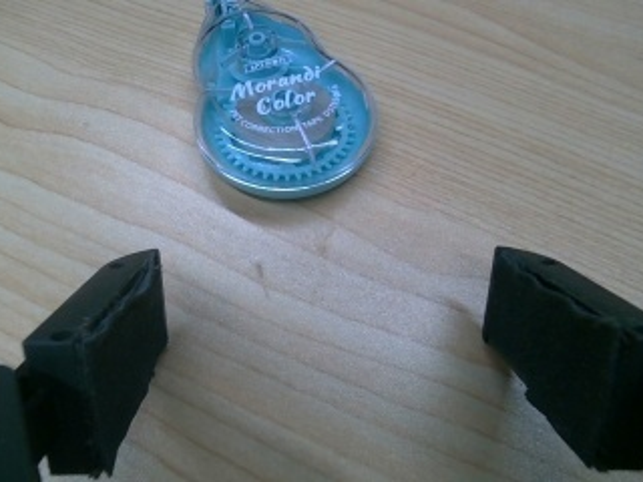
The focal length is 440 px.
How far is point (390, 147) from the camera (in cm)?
13.2
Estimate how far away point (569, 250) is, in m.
0.115
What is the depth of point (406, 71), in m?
0.150
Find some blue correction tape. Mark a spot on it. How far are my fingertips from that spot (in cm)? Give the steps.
Where the fingertips would meet: at (321, 266), depth ~ 11.2 cm
Blue correction tape: at (286, 115), depth ~ 11.9 cm
Forward = object depth - fingertip depth = 11.9 - 11.2 = 0.7 cm
Right of the fingertips ~ -0.9 cm
Down from the fingertips ~ -4.1 cm
Total distance = sqrt(forward**2 + right**2 + down**2) = sqrt(0.7**2 + (-0.9)**2 + (-4.1)**2) = 4.3 cm
